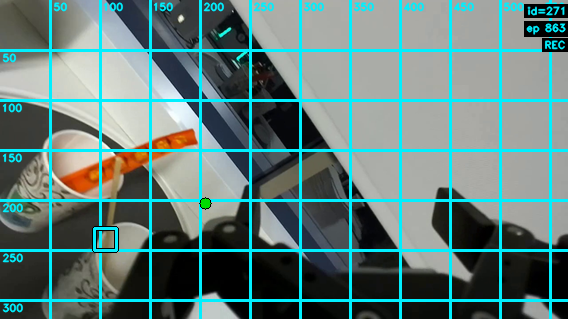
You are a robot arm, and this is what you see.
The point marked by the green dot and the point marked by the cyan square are 37.1 centimetres apart.
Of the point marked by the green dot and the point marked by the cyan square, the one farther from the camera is the point marked by the green dot.
